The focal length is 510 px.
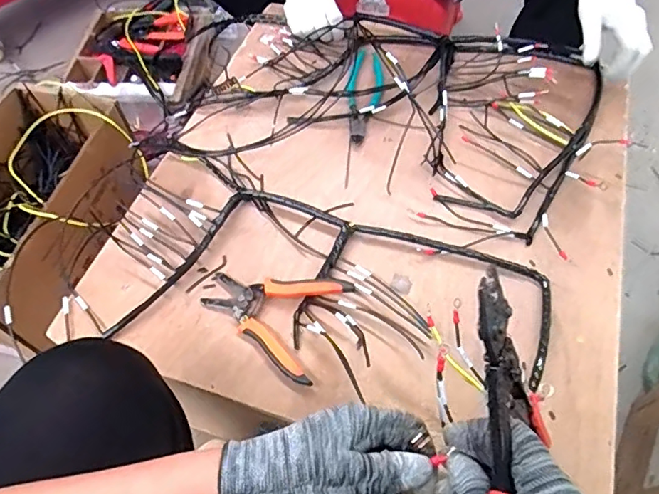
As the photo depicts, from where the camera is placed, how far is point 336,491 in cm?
30.6

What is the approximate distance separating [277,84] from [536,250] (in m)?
0.431

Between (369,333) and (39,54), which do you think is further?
(39,54)

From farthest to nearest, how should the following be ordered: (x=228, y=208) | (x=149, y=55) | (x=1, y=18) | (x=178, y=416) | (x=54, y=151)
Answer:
(x=1, y=18)
(x=149, y=55)
(x=54, y=151)
(x=228, y=208)
(x=178, y=416)

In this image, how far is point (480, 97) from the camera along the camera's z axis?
74.0cm

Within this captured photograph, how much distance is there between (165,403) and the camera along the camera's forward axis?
399 mm

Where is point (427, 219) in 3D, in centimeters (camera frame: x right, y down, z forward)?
(12.3, -3.4, 64.5)

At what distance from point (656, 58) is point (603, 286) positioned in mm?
917

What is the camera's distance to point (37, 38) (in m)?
1.322

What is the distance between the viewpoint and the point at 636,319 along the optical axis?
0.881m

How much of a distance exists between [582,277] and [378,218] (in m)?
0.248

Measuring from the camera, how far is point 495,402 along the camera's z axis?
287 millimetres

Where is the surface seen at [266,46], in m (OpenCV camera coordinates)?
(-0.101, -0.322, 0.826)

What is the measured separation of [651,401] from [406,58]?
631 millimetres

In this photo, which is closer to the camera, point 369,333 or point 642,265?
point 369,333

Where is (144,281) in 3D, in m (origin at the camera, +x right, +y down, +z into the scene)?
(-0.215, 0.040, 0.597)

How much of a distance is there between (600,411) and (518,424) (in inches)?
10.98

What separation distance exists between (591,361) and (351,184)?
13.63 inches

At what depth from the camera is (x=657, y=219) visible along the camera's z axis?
0.980 m

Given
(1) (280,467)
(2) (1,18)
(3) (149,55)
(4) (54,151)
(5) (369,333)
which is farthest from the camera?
(2) (1,18)

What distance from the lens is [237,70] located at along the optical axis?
0.813 m

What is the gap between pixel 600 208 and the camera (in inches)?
25.40

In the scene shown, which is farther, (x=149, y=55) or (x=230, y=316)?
(x=149, y=55)
